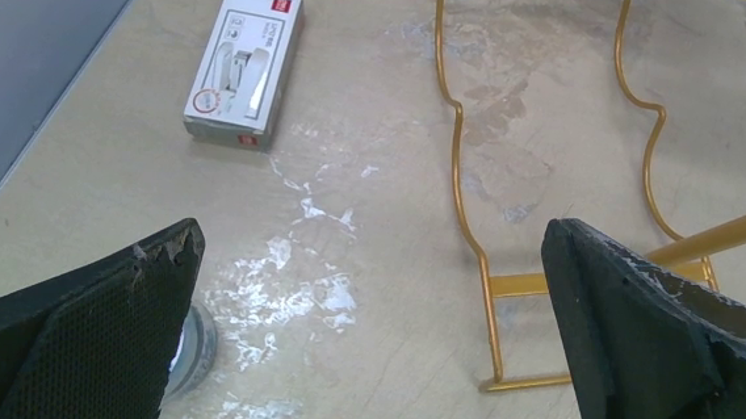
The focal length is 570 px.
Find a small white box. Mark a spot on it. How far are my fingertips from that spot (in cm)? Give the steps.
Where the fingertips would meet: pixel (384, 231), depth ≈ 14.8 cm
Small white box: pixel (233, 103), depth ≈ 36.9 cm
Forward = object depth - fingertip depth = 36.9 - 14.8 = 22.1 cm
Right of the fingertips ≈ -11.1 cm
Down from the fingertips ≈ -4.6 cm
Straight-line distance = √(forward² + right² + down²) = √(22.1² + (-11.1)² + (-4.6)²) = 25.2 cm
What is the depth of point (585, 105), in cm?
44.5
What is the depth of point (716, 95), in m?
0.467
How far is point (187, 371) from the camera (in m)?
0.298
